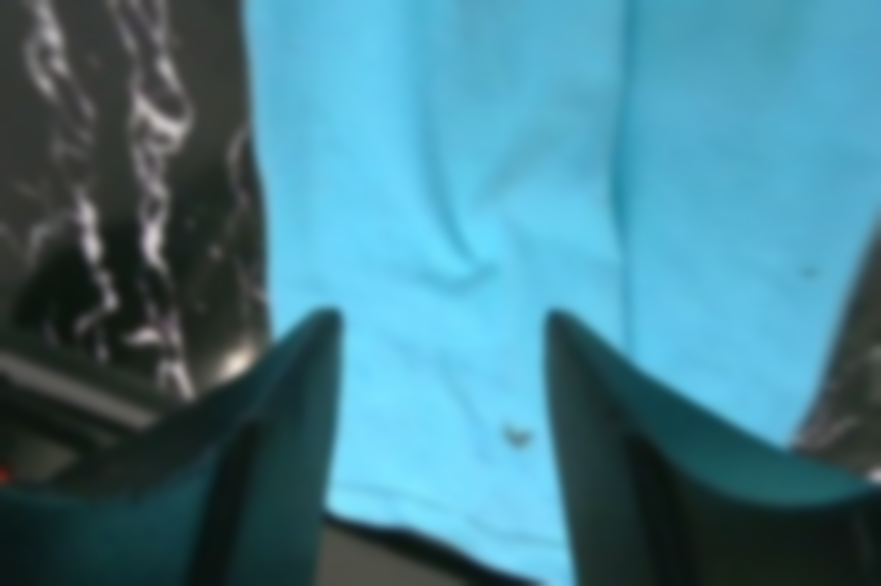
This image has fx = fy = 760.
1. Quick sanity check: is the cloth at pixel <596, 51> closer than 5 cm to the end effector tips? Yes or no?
No.
